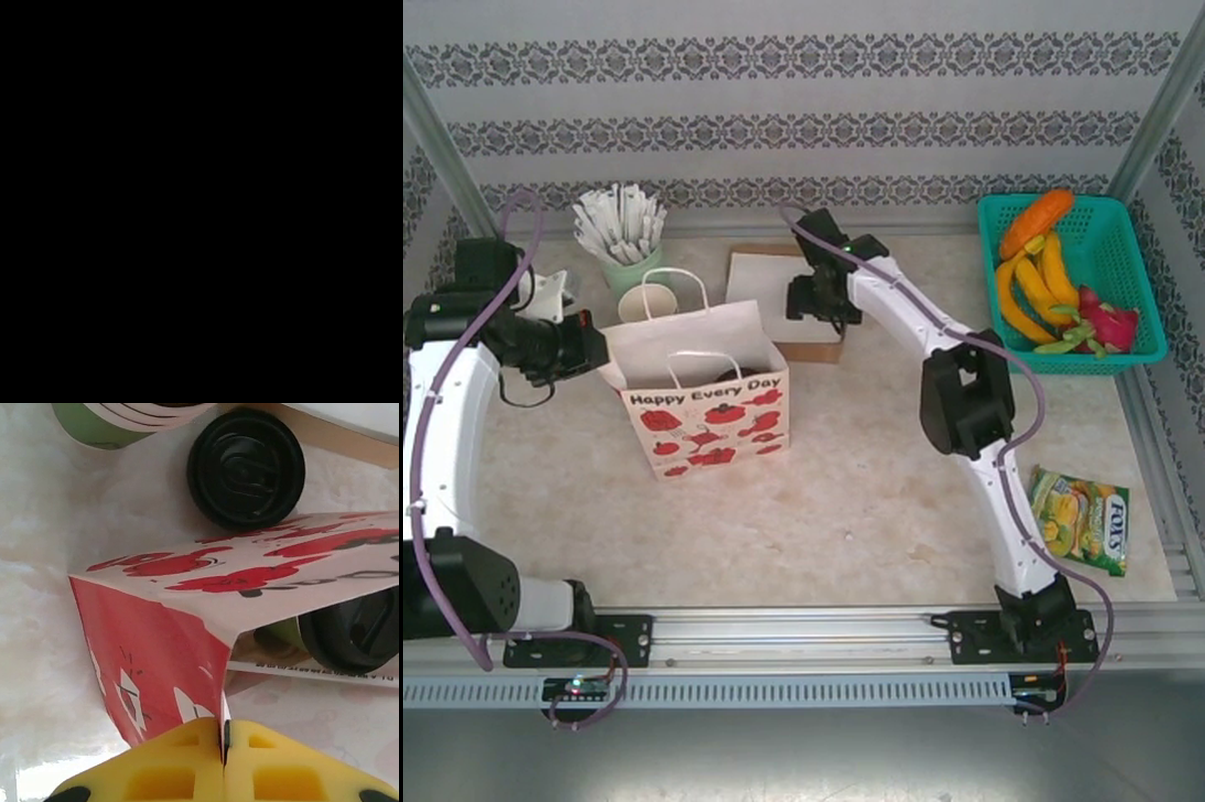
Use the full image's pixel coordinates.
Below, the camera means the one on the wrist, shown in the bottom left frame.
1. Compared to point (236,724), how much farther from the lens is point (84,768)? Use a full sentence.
From the camera, point (84,768) is more distant than point (236,724) by 23.7 cm.
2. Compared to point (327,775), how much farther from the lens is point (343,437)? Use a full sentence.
From the camera, point (343,437) is more distant than point (327,775) by 29.7 cm.
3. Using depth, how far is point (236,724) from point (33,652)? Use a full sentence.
From point (236,724) to point (33,652) it is 24.8 cm.
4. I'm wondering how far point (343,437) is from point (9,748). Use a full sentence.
The Euclidean distance from point (9,748) to point (343,437) measures 35.7 cm.
